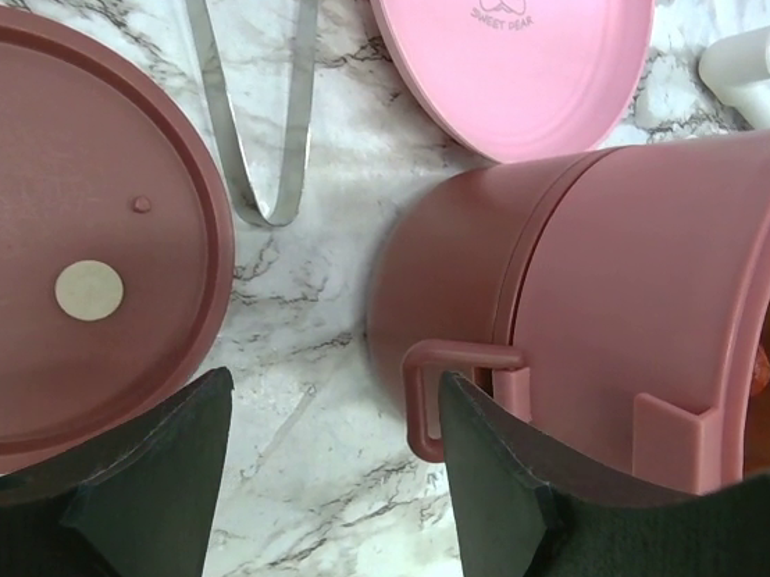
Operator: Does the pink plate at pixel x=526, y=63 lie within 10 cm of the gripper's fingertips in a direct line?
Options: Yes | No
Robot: No
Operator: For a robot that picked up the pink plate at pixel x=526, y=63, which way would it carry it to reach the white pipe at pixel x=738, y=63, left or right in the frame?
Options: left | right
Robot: right
